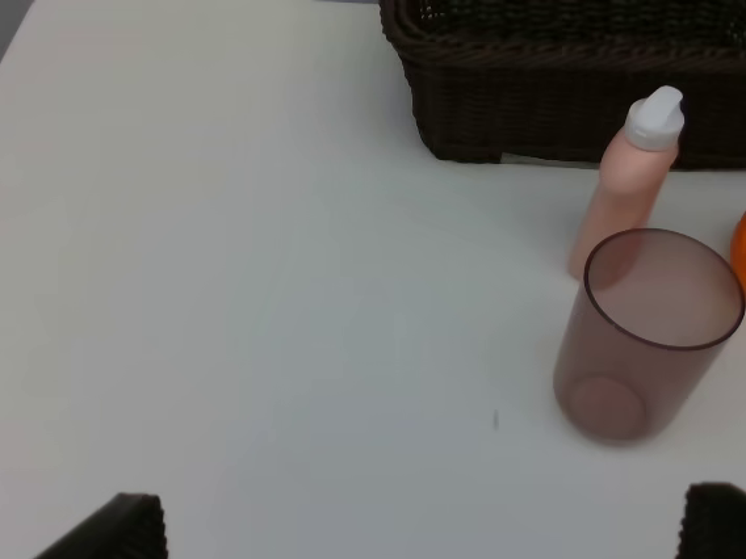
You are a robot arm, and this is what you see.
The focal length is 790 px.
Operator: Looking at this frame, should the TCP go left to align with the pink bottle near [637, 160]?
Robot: nope
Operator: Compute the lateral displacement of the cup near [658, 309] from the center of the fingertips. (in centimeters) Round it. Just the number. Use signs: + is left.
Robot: -12
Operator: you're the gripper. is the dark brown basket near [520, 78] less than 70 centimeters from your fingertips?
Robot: yep
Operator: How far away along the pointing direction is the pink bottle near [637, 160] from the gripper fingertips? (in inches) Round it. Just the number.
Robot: 12
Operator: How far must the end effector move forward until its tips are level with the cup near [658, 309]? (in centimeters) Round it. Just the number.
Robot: 25
